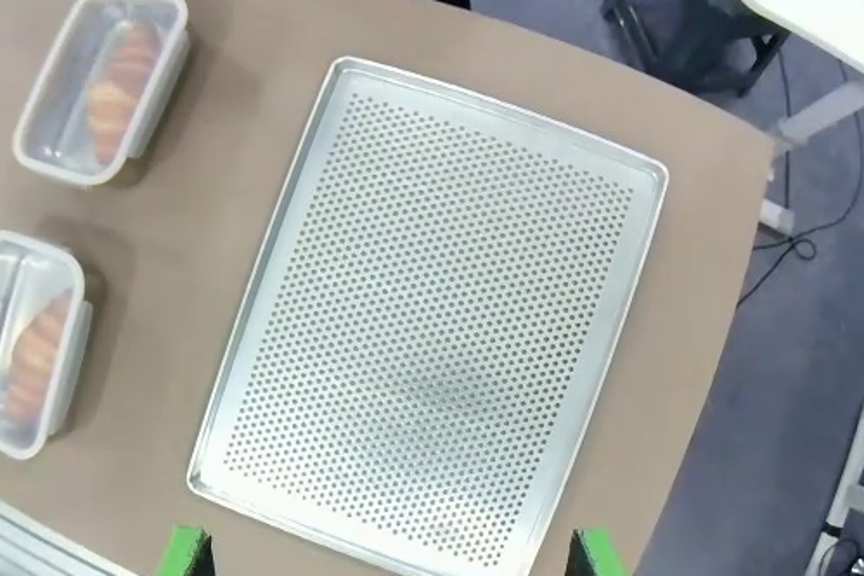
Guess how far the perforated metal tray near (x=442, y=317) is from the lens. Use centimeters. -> 51.8 cm
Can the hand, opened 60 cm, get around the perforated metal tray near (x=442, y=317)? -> Yes
